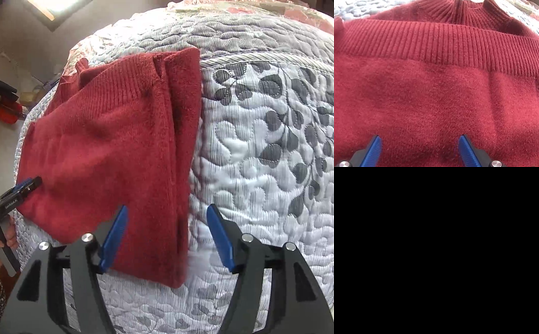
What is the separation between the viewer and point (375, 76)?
151 millimetres

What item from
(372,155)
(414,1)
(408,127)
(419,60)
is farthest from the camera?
(414,1)

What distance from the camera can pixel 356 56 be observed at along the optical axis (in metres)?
0.160

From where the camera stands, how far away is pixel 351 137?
11.5 cm

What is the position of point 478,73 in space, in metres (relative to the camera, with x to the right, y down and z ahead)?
(0.052, -0.013, 0.167)

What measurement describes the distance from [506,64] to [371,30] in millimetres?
195

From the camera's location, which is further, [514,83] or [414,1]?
[414,1]

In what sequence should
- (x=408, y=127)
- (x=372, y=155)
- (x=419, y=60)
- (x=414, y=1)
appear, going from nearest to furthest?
1. (x=372, y=155)
2. (x=408, y=127)
3. (x=419, y=60)
4. (x=414, y=1)

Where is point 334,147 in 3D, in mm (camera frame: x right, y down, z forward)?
(-103, 63, 103)

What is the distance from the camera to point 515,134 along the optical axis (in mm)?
140

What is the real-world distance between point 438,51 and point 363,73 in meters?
0.095

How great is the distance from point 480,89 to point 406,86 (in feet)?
0.279

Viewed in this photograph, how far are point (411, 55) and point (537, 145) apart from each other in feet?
0.657

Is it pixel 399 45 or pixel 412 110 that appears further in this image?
pixel 399 45

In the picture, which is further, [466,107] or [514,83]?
[514,83]

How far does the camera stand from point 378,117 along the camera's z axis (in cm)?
13.2

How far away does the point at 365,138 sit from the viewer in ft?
0.389

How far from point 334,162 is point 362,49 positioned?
0.143 m

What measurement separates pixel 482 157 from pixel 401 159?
0.270 feet

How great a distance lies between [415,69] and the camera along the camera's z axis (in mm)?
157

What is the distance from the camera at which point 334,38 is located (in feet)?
0.515

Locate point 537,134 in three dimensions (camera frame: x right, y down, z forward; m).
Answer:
(0.137, 0.060, 0.142)

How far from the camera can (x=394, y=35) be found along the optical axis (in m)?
0.175
